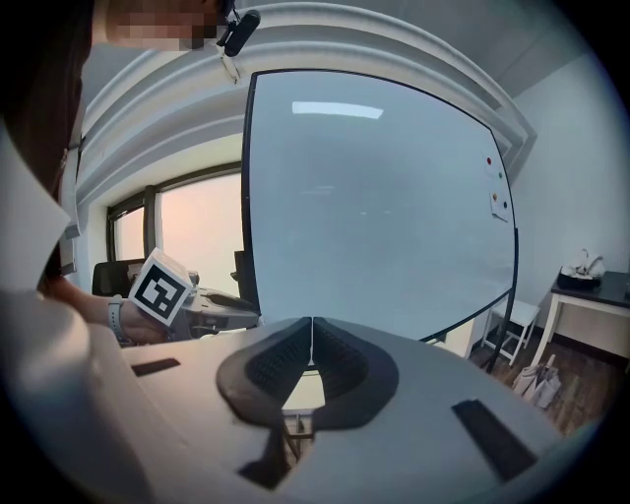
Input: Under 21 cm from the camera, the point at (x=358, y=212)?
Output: No.
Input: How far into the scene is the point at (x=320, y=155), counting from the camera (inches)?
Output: 12.5 in.
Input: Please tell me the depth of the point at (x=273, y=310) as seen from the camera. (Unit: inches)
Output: 12.6 in.
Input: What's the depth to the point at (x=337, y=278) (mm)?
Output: 330 mm.
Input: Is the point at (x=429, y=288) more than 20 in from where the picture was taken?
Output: No.
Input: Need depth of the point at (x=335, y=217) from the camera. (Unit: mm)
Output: 326 mm.
